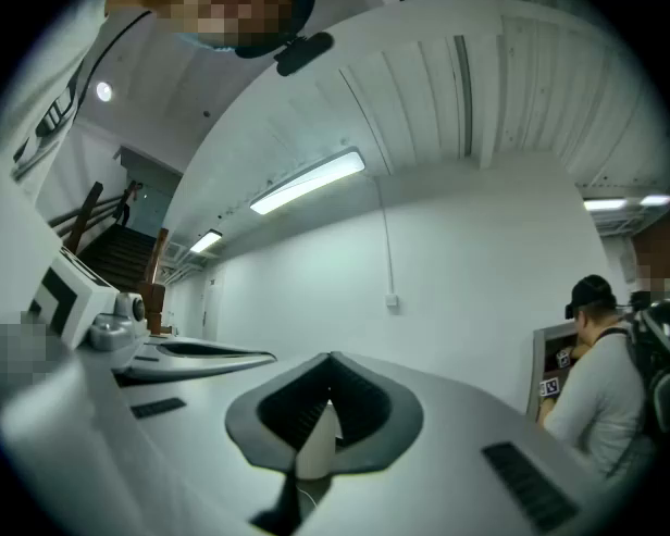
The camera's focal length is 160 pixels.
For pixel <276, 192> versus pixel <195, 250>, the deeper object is pixel <195, 250>.
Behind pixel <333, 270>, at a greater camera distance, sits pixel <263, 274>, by 0.6 metres.
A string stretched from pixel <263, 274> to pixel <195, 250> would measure 1.7 metres.
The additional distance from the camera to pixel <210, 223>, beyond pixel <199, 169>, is 1.0 metres.
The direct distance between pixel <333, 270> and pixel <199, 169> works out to 1.8 metres.
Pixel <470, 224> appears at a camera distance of 1.0 metres.
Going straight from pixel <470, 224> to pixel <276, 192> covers 1.6 metres.
